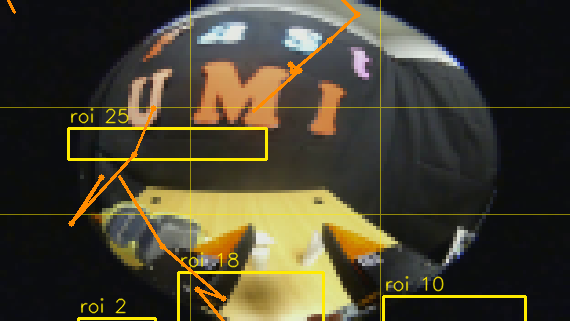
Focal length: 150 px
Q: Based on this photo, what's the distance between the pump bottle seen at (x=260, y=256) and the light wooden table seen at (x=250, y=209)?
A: 374 millimeters
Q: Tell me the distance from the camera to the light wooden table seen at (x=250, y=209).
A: 601 millimeters
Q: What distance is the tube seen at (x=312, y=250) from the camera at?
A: 291 millimeters
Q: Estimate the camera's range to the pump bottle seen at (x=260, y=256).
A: 243 millimeters
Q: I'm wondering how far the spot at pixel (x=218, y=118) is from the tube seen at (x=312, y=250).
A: 604 millimeters
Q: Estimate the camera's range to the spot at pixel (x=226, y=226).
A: 463 millimeters
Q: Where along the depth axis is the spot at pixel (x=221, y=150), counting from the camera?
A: 580 millimeters
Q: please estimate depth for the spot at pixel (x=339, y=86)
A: 595 millimeters
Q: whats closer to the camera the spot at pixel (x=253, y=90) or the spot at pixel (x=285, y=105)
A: the spot at pixel (x=253, y=90)
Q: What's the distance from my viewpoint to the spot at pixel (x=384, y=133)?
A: 819 millimeters
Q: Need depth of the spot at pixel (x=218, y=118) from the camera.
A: 505 millimeters
